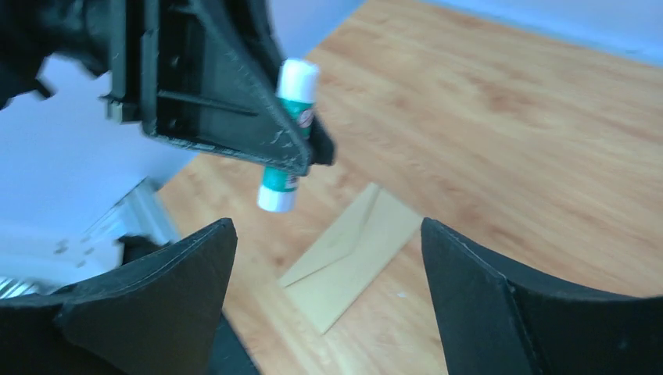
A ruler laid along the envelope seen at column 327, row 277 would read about 8.6 inches.
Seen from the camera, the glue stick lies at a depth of 5.9 inches.
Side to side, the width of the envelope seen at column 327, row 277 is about 4.1 inches.
